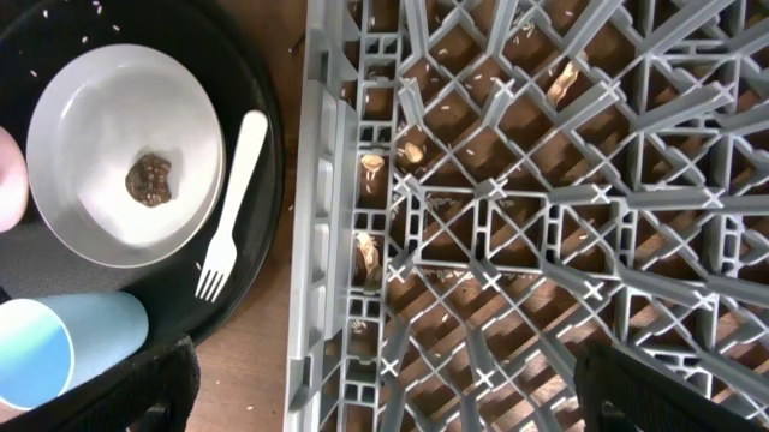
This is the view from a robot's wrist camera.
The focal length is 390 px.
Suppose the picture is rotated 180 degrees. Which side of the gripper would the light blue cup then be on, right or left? right
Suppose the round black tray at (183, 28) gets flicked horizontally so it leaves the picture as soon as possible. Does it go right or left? left
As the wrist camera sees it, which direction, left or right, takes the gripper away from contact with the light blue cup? right
